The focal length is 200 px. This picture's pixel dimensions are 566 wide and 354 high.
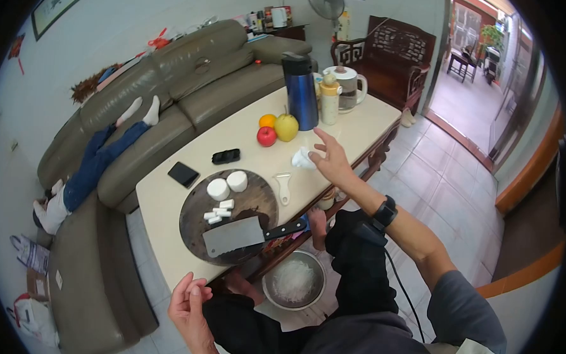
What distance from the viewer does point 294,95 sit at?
67.0cm

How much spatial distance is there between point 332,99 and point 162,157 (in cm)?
100.8

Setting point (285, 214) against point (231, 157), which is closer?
point (285, 214)

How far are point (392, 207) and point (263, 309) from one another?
81.4 cm

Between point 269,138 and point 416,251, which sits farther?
point 269,138

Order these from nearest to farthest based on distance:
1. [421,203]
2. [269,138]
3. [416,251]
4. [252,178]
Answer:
[416,251] → [252,178] → [269,138] → [421,203]

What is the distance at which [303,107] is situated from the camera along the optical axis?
0.70 meters

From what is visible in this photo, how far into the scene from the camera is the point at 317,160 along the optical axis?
0.38 m

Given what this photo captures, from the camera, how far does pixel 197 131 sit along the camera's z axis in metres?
1.14

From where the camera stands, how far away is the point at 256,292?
709mm

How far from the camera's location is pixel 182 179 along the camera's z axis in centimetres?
68.4

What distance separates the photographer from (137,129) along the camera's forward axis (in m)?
1.03

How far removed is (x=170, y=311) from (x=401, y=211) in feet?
1.45

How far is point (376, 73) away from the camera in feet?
4.29

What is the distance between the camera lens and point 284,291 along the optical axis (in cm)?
80.7

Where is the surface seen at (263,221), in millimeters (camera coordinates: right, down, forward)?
(-53, 121, 514)

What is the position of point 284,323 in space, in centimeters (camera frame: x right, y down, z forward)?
(1.6, 69.7, 73.7)

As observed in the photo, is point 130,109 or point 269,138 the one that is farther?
point 130,109

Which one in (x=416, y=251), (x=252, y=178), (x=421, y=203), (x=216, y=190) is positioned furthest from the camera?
(x=421, y=203)

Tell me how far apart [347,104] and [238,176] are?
568 mm

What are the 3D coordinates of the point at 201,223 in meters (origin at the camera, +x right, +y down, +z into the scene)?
(-0.241, 0.135, 0.530)

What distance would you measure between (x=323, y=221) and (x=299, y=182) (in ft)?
1.09

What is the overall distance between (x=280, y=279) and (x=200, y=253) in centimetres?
51.8
